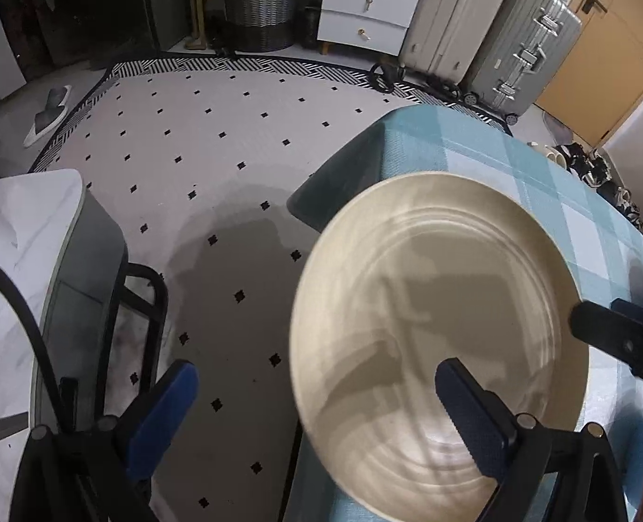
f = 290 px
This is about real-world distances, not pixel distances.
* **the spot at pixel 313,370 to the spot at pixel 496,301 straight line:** 5 in
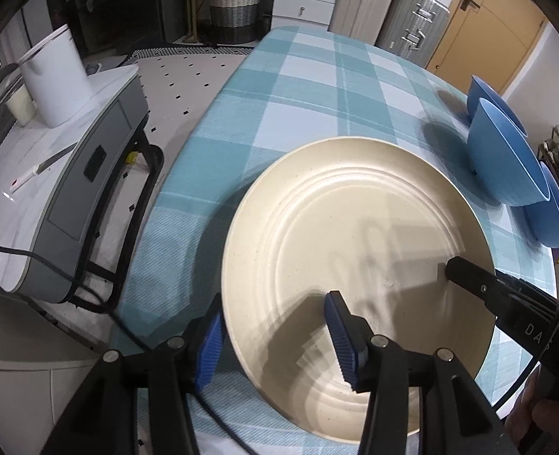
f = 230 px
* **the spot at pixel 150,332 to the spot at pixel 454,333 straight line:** 8 in
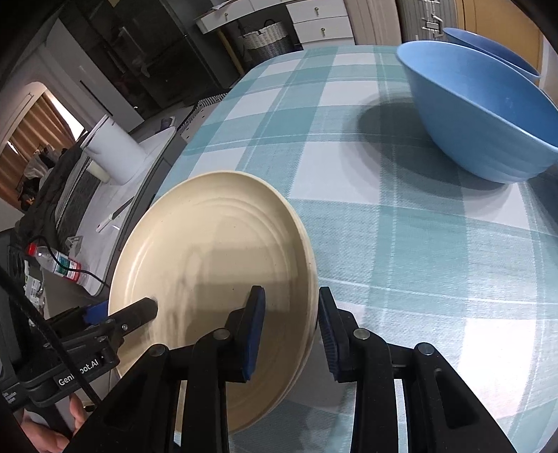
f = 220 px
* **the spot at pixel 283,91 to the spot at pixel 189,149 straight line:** 7 in
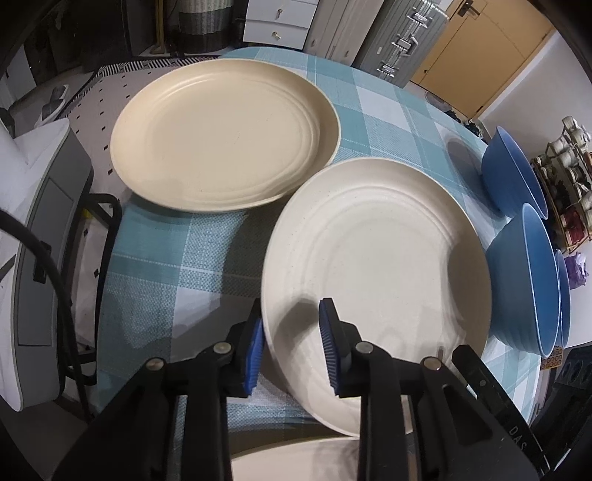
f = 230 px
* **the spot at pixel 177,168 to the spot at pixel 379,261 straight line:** 6 in
